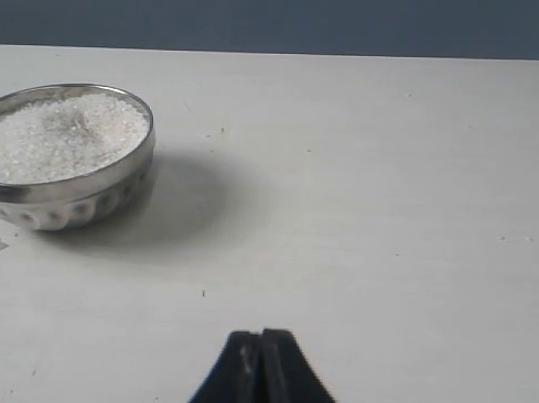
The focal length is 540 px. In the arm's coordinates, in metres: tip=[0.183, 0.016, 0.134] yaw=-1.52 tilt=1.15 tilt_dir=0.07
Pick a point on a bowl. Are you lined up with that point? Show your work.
Bowl: pixel (76, 202)
Going straight down, the gripper lands: below the picture
Gap right in the picture ≈ -0.122 m
Gap up in the picture ≈ 0.198 m
Picture right, in the arm's axes = (cos(yaw), sin(yaw)) = (cos(-1.52), sin(-1.52)) = (0.051, -0.999)
Picture up, in the arm's axes = (-sin(yaw), cos(yaw)) = (0.999, 0.051)
Move = gap right * picture right + gap up * picture up = -0.122 * (0.051, -0.999) + 0.198 * (0.999, 0.051) = (0.192, 0.132) m
Goal = tip + move = (0.183, 0.016) + (0.192, 0.132) = (0.375, 0.148) m
Distance to move = sqrt(0.192^2 + 0.132^2) = 0.233 m
Lined up (within 0.02 m)? 0.233 >= 0.02, so no
